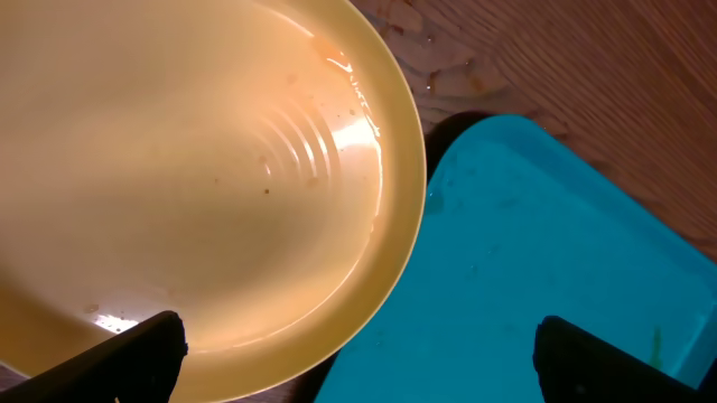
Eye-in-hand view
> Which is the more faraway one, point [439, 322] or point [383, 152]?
Point [439, 322]
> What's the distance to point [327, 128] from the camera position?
Around 6.9 inches
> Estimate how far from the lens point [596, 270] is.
Around 11.4 inches
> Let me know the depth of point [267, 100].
Around 6.5 inches
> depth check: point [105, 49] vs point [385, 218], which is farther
Point [385, 218]
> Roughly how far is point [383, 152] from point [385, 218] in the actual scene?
Around 1.4 inches
